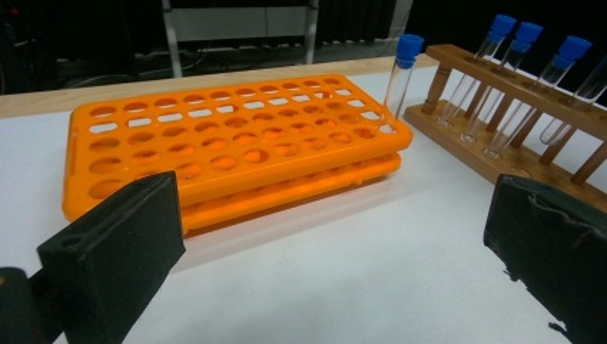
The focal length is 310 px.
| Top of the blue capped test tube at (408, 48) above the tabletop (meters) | 0.12 |
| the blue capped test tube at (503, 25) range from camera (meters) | 0.26 |
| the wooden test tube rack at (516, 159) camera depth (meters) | 0.30 |
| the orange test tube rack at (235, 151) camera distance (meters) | 0.21 |
